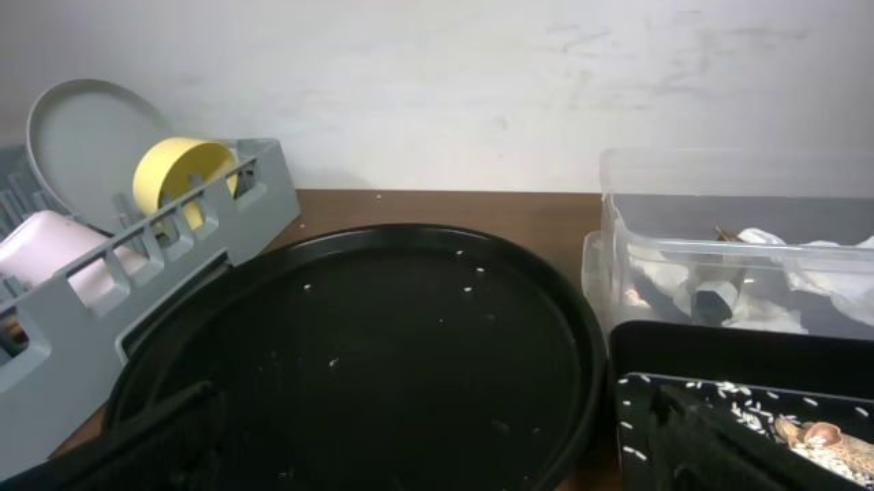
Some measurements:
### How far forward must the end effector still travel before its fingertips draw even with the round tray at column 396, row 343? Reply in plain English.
The forward offset of the round tray at column 396, row 343 from the gripper's fingertips along the tool axis is 22.2 cm.

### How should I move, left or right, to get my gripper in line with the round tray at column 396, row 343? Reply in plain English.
In the photo, the round tray at column 396, row 343 is found to the left of the gripper.

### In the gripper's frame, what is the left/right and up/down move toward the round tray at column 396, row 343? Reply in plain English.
The sideways and vertical offset from the gripper's axis to the round tray at column 396, row 343 is 3.1 cm to the left and 15.0 cm down.

